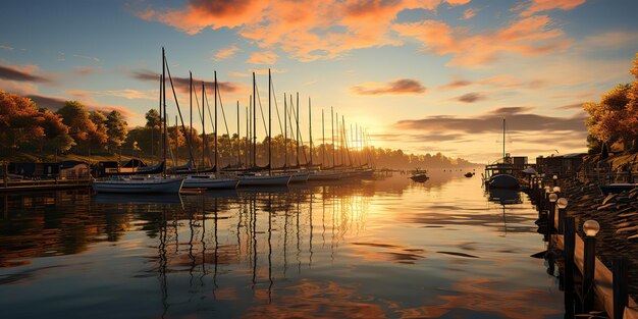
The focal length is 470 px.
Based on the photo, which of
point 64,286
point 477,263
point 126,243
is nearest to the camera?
point 64,286

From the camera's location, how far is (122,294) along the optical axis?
36.5 ft

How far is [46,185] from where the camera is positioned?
5831 cm

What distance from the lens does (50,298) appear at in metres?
10.8

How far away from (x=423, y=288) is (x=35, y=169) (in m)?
81.3

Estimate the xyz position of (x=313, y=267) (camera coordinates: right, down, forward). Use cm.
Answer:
(-17, 326, 1414)

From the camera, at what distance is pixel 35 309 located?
9953mm

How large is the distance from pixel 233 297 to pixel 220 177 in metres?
56.1

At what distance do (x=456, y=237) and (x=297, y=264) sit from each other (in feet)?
29.0

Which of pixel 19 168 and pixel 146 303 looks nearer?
pixel 146 303

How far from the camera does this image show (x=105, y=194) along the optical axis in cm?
5341

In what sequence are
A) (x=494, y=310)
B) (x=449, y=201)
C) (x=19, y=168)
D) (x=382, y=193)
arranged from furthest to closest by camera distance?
(x=19, y=168), (x=382, y=193), (x=449, y=201), (x=494, y=310)

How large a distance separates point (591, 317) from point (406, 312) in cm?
350

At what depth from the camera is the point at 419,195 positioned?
54906 millimetres

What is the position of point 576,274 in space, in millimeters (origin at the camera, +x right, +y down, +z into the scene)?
(7052, 3156, 12844)

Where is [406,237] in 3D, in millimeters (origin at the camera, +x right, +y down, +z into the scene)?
(3814, 3435, 20516)

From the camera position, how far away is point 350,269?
1385cm

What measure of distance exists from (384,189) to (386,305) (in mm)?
60397

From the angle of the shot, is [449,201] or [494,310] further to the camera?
[449,201]

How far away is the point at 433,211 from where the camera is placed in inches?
1330

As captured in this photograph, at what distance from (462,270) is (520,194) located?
46.9m

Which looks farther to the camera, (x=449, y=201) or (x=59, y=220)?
(x=449, y=201)

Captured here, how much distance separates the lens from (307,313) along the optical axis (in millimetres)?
9578
